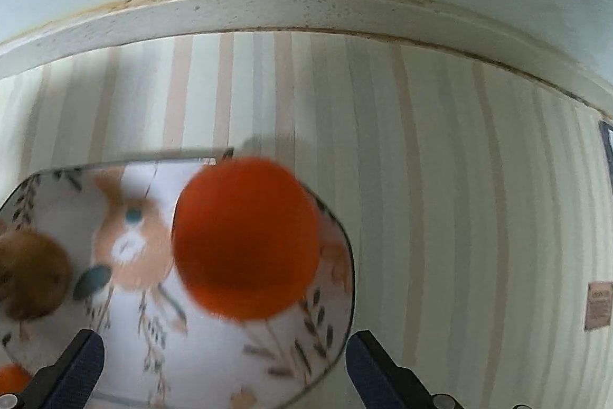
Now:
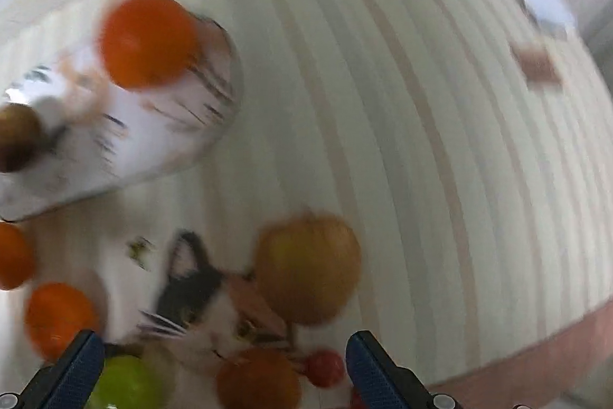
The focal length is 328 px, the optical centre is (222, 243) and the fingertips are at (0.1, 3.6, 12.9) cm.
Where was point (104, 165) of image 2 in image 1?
[152, 358]
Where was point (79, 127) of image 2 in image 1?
[121, 284]
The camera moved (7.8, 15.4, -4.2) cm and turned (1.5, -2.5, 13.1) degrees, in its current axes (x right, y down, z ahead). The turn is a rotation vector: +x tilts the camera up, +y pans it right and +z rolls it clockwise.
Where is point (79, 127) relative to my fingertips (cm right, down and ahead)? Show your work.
Same point in image 1: (121, 284)
Lens distortion: too large to triangulate
Estimated depth ≈ 26.1 cm
Right of the camera ≈ -12.8 cm
Down from the camera ≈ -10.4 cm
Offset = (right, down, depth) − fingertips = (-12.8, -10.4, 26.1) − (0.1, 3.6, 12.9) = (-12.9, -14.0, 13.2) cm
Between the fingers? no
